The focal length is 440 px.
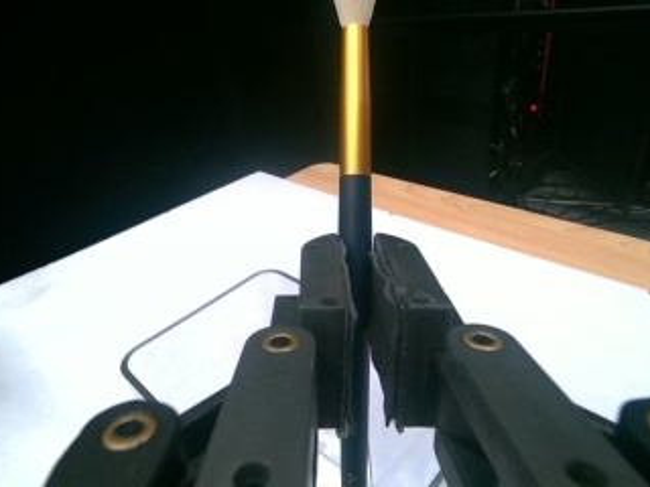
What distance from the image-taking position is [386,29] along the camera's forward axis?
3.800ft

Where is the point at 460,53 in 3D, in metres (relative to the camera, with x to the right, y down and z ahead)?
(0.411, -0.579, 1.346)

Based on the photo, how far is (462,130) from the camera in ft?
4.805

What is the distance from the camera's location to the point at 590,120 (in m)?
1.593

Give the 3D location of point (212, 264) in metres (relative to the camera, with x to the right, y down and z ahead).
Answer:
(-0.094, 0.018, 0.367)

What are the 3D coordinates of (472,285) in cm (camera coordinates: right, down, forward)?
(10.0, 2.8, 30.3)

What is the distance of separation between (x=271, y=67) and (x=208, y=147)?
11.75 inches

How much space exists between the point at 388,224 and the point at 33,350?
0.286m

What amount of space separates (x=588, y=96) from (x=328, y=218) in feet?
5.224

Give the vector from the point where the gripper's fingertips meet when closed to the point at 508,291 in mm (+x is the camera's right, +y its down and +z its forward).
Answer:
(114, 25, 180)

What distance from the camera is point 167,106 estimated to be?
1017 mm

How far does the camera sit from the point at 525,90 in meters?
1.747

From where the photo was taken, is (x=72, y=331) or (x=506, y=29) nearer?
(x=72, y=331)

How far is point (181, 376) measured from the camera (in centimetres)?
26.0

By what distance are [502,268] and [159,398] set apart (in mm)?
240

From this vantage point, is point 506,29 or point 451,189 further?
point 451,189

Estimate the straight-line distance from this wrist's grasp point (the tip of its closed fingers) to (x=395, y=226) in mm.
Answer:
280

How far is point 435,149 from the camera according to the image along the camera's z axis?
153.5 centimetres

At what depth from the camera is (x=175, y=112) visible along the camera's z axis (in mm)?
1037

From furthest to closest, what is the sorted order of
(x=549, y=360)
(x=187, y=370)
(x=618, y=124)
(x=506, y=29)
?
(x=618, y=124) > (x=506, y=29) > (x=187, y=370) > (x=549, y=360)

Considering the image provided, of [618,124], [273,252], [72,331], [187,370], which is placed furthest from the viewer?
[618,124]

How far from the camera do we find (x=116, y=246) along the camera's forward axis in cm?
40.8

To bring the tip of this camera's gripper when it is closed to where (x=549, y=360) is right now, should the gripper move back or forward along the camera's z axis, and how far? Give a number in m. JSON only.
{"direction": "forward", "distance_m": 0.127}

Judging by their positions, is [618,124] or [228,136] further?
[618,124]

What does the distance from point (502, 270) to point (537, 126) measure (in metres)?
1.750

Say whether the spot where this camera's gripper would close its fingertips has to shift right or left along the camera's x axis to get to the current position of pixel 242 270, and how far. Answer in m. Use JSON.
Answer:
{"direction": "left", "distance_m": 0.073}

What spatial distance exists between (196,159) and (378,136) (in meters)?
0.632
